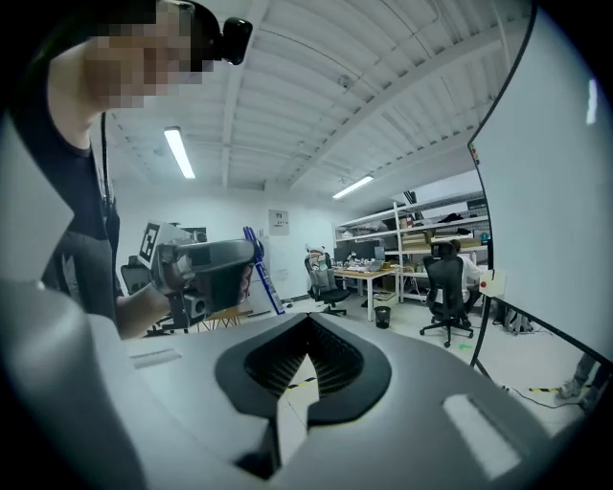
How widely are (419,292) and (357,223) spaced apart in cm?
215.0

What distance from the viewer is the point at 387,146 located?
2070 millimetres

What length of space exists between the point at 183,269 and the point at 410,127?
2779 mm

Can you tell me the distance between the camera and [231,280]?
0.167 meters

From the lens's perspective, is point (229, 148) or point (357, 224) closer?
point (229, 148)

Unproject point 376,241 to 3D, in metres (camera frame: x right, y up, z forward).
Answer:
(1.227, 0.005, 2.501)

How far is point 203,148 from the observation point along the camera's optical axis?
1759 mm

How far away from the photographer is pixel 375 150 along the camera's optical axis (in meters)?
2.211

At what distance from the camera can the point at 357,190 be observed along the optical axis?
3.923 metres

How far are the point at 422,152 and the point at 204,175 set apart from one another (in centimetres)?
428.3

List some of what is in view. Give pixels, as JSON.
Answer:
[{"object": "marker", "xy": [261, 270]}]

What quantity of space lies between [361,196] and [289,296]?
126.23 inches

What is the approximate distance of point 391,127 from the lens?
162.9cm

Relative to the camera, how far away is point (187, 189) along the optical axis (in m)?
2.405

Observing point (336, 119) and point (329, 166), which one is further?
point (329, 166)

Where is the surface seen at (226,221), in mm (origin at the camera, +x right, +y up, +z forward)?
(-1710, 421, 2740)

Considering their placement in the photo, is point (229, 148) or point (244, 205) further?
point (244, 205)

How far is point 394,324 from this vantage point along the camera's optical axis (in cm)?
172.0
